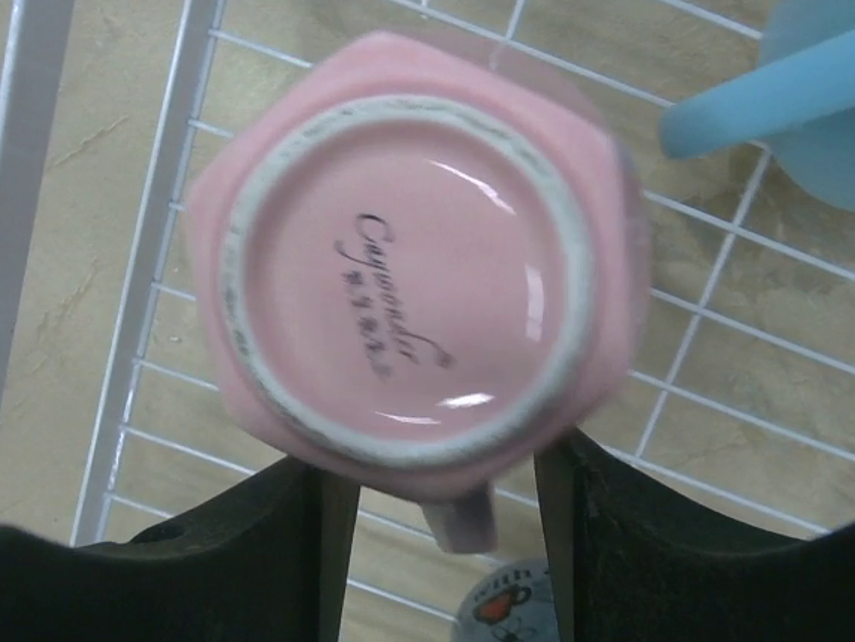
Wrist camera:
Toward which side of the frame must the pink cup near (x=419, y=252) be moved to get to the light blue cup near (x=831, y=96)? Choose left or right.
[A] right [B] left
A
Which is it for the light blue cup near (x=831, y=96) to reach the pink cup near (x=419, y=252): farther from the camera, or closer to it?
[A] farther [B] closer
B
If the pink cup near (x=419, y=252) were slid to the light blue cup near (x=831, y=96), which way would it move in the image, down or up?
[A] up [B] down
A
